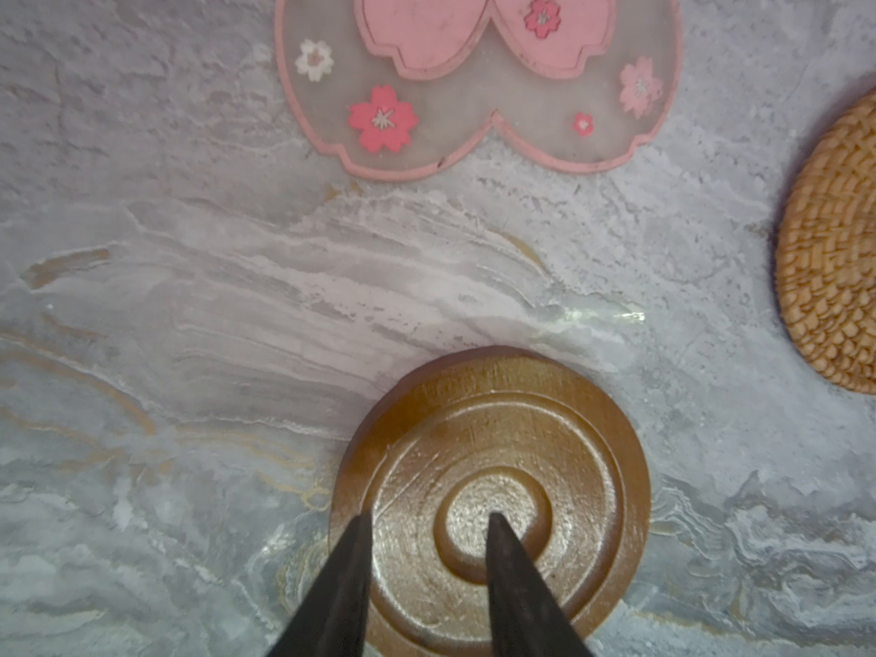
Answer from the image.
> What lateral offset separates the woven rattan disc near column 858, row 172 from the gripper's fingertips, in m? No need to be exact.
0.15m right to line up with the woven rattan disc near column 858, row 172.
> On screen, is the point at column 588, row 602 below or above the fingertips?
In the camera image, the point at column 588, row 602 is below the fingertips.
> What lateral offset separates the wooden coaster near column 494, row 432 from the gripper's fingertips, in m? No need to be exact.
0.02m right to line up with the wooden coaster near column 494, row 432.
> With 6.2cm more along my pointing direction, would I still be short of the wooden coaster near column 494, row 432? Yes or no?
No
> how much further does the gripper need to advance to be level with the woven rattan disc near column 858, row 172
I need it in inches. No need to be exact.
3in from the fingertips.
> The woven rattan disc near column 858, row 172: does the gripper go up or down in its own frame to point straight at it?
In the end effector's frame, the vertical direction toward the woven rattan disc near column 858, row 172 is up.
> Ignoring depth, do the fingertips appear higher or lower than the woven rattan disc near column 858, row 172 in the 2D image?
In the 2D image, the fingertips appear lower than the woven rattan disc near column 858, row 172.
